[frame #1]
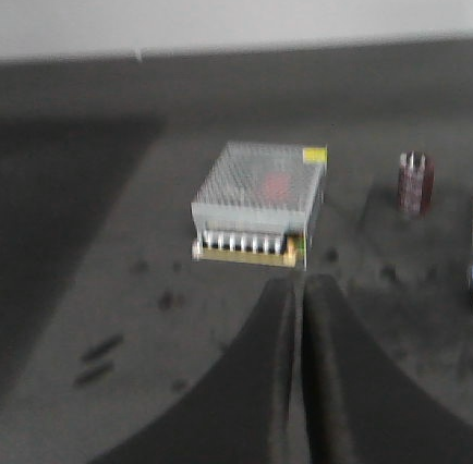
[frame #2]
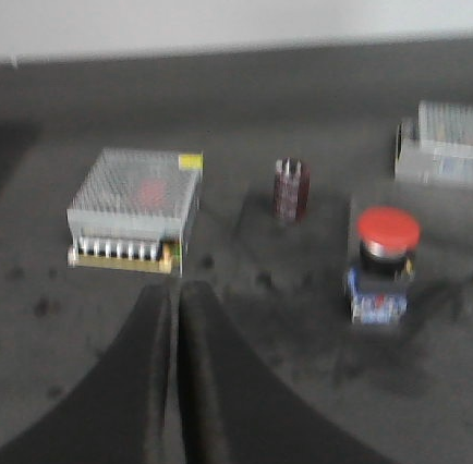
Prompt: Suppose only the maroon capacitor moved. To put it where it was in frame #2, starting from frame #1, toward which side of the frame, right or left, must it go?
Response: left

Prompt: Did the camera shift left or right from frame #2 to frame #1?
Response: left

